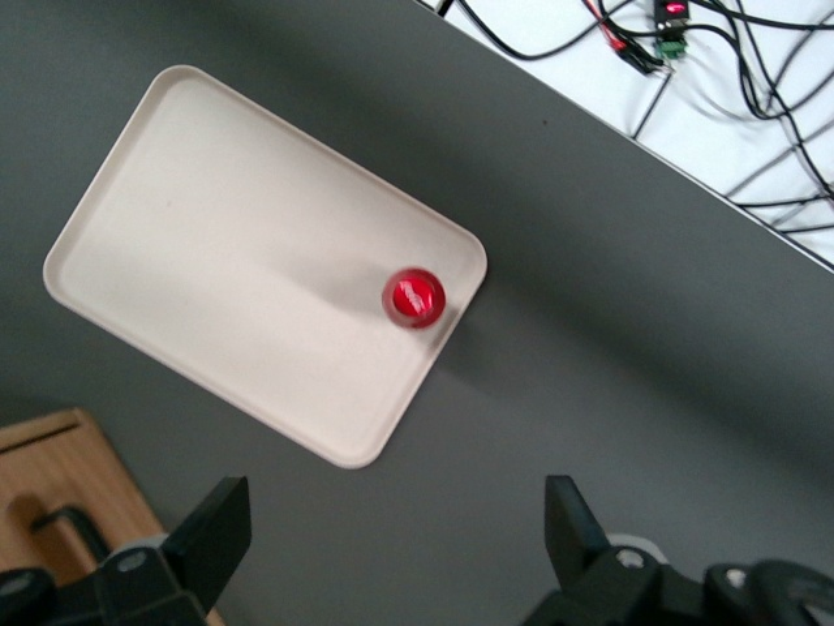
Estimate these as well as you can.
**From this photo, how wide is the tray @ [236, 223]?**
~27.2 cm

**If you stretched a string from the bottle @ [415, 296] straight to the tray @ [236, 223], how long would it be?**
~23.5 cm

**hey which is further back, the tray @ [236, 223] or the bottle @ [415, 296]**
The tray

